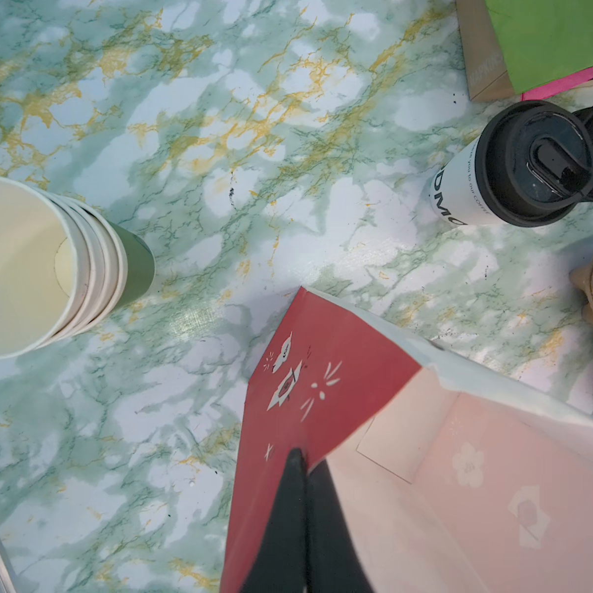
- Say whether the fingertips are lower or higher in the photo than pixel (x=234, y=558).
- Higher
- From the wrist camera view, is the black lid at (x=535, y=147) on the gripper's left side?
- Nope
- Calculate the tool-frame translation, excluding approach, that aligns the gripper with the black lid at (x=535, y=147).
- Right by 0.171m, up by 0.057m
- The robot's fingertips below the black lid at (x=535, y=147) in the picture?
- Yep
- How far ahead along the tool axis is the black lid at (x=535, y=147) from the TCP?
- 0.191m
